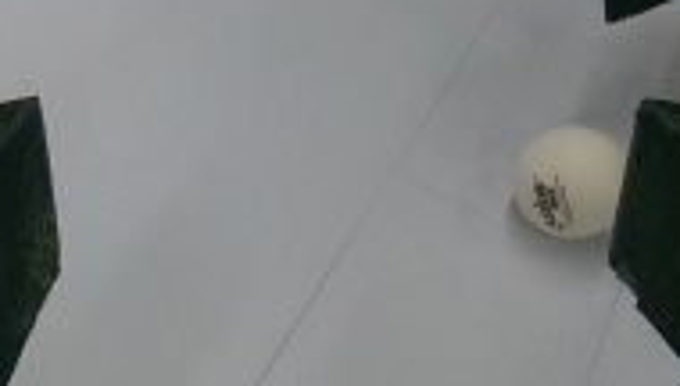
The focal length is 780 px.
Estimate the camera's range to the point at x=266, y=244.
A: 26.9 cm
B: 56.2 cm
A: 26.9 cm

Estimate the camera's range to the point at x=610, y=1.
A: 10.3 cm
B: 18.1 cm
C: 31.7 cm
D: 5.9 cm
C: 31.7 cm

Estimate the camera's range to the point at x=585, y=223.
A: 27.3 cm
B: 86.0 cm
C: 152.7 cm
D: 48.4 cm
A: 27.3 cm

